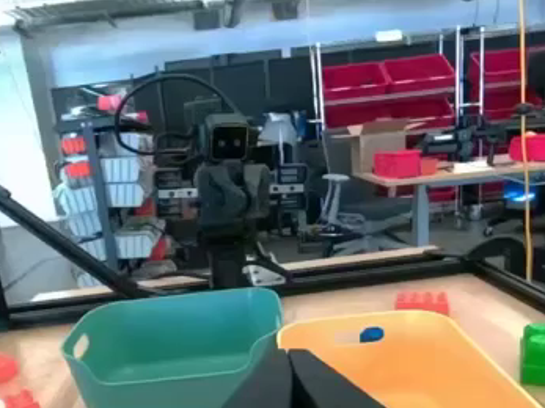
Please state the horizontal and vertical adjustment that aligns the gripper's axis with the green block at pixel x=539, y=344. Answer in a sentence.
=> Aligning the claw with the green block at pixel x=539, y=344 in the gripper frame takes 10.0 inches right and 5.9 inches down.
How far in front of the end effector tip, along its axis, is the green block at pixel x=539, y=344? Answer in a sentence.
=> Along the tool axis, the green block at pixel x=539, y=344 sits beyond the tool tip by 11.6 inches.
